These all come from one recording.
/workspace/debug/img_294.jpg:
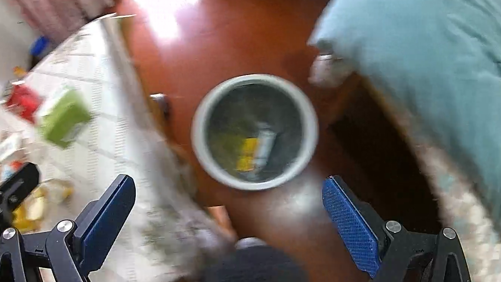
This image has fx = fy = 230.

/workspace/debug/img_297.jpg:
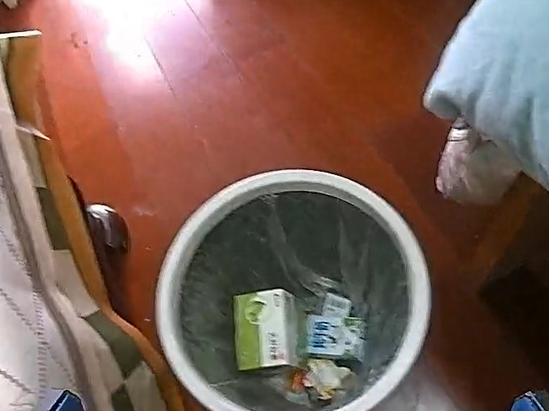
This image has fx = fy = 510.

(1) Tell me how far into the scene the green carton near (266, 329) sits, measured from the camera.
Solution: 55.7 cm
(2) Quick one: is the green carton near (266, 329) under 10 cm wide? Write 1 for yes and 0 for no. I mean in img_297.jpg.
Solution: 1
